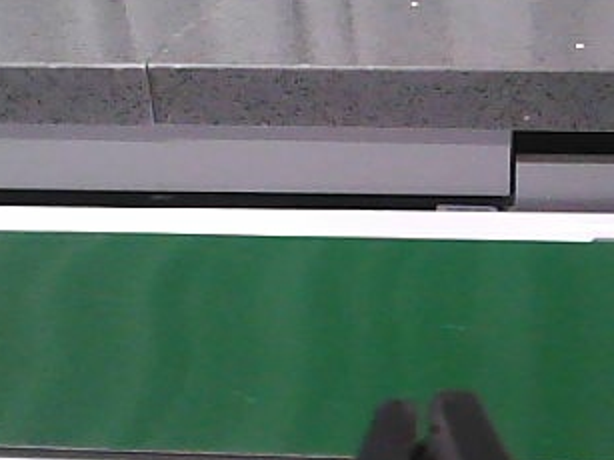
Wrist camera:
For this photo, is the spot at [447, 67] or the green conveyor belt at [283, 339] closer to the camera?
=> green conveyor belt at [283, 339]
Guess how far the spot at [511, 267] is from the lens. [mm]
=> 405
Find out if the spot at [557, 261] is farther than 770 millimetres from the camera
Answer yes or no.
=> No.
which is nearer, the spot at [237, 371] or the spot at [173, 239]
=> spot at [237, 371]
